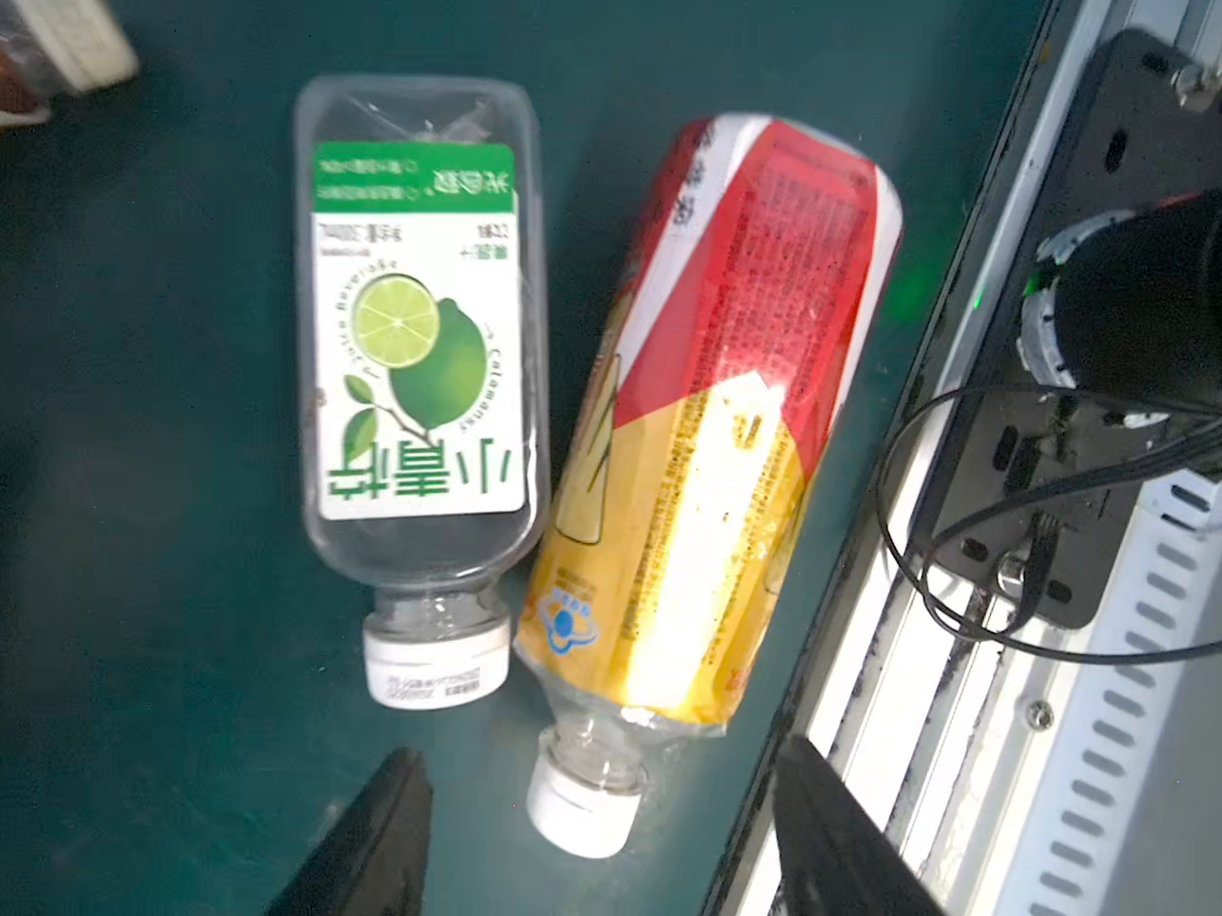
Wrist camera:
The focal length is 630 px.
the yellow-red bottle seen at (x=714, y=417), width
No need to be exact. Answer: roughly 61 millimetres
What is the maximum extent of the yellow-red bottle seen at (x=714, y=417)? No need to be exact. Answer: roughly 184 millimetres
Distance between the lime-label bottle seen at (x=420, y=350) and the yellow-red bottle seen at (x=714, y=417) please
No need to be exact. Answer: roughly 79 millimetres
Compute the depth of the lime-label bottle seen at (x=420, y=350) in camera coordinates. No need to be exact. Answer: roughly 169 millimetres
